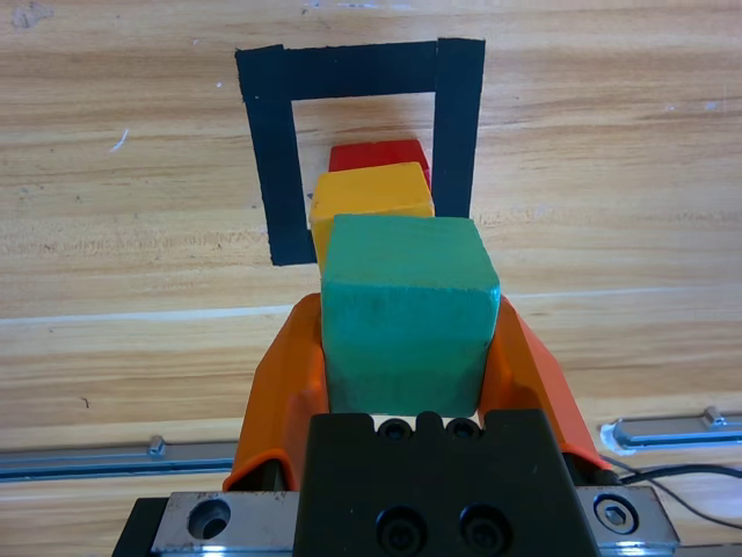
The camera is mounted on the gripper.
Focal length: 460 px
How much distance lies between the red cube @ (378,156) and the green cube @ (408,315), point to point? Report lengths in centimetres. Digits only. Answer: 10.5
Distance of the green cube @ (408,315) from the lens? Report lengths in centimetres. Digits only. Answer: 10.7
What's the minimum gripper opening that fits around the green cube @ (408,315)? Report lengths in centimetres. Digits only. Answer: 4.1
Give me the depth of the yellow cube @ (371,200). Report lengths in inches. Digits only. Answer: 5.8
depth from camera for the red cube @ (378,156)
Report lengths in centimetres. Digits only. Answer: 19.2
